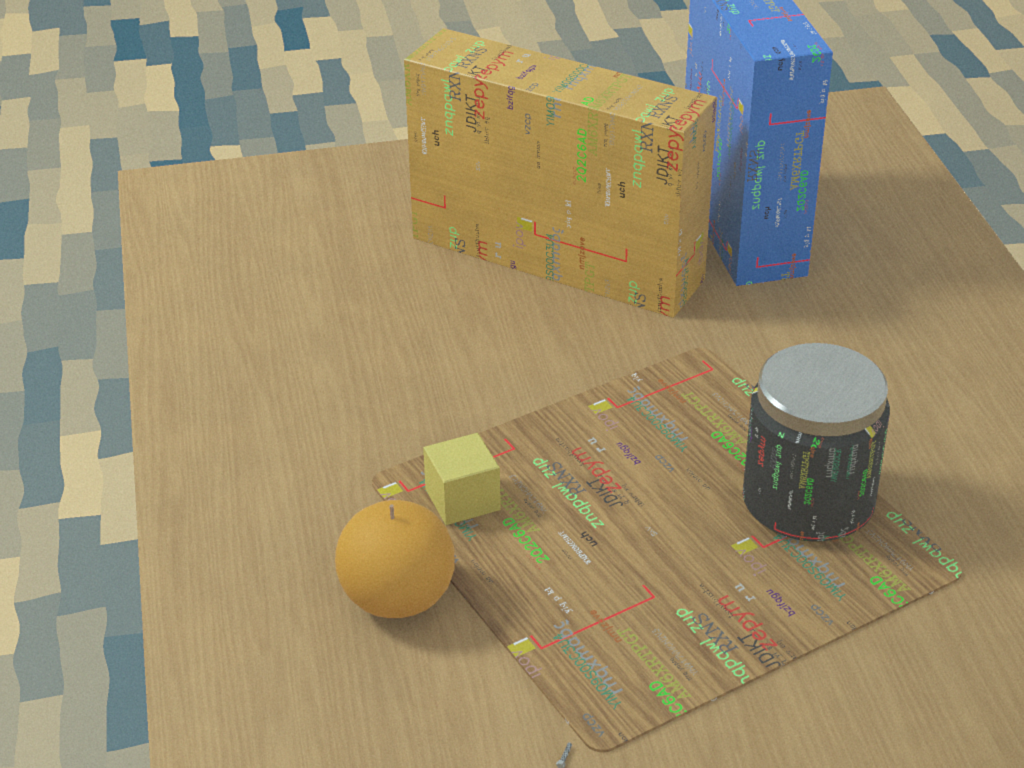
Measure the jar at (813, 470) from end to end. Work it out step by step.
True size ≈ 12.9 cm
Opposite edges: (807, 540), (826, 344)
Size in the image = sqrt((826 - 807)^2 + (540 - 344)^2) = 197 px
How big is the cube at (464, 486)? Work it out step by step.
True size ≈ 5.4 cm
Opposite edges: (452, 440), (473, 517)
Size in the image = sqrt((473 - 452)^2 + (517 - 440)^2) = 80 px
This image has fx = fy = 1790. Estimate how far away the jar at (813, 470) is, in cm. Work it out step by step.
Depth = focal length * true size / size in the image = 1790 * 12.9 / 197 = 117.2 cm
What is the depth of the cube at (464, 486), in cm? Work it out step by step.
Depth = focal length * true size / size in the image = 1790 * 5.4 / 80 = 120.8 cm
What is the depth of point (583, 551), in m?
1.18
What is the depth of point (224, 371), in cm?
134.2
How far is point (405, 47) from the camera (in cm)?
338.9
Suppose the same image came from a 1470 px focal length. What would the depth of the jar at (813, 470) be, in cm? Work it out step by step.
Depth = focal length * true size / size in the image = 1470 * 12.9 / 197 = 96.3 cm
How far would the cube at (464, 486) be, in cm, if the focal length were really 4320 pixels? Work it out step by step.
Depth = focal length * true size / size in the image = 4320 * 5.4 / 80 = 291.6 cm
